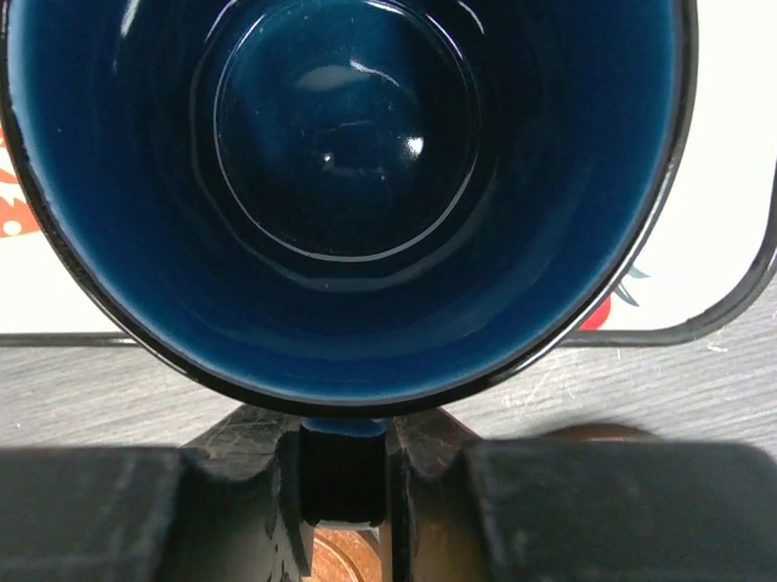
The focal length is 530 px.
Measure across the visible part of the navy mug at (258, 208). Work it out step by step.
Physical size ≈ 9.2 cm
Edge pixels: (34, 208), (658, 208)
Apparent size = 658 − 34 = 624 px
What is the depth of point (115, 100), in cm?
9.7
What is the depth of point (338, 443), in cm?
8.5
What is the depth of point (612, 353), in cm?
21.3
